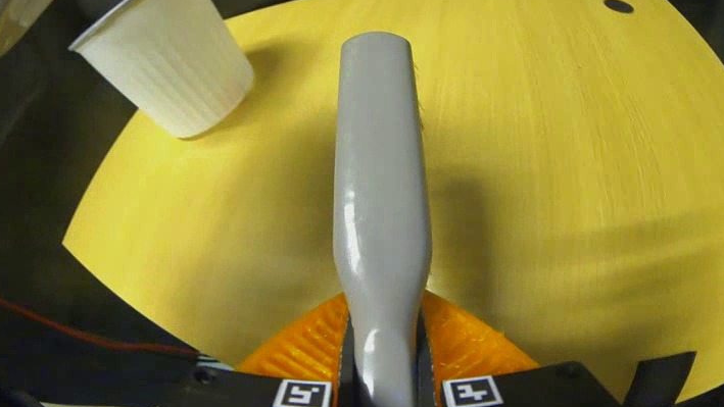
1. Find the distance between the point at (x=544, y=371) and the camera. Use a full sentence.
The point at (x=544, y=371) sits 6.8 centimetres from the camera.
2. Where along the depth axis is the point at (x=408, y=341), counting from the camera? Use a full sentence.
From the lens, the point at (x=408, y=341) is about 9.4 centimetres away.
3. depth from camera for the yellow desk at (x=547, y=171)
Use a full sentence.
The camera sees the yellow desk at (x=547, y=171) at a depth of 24.4 centimetres.
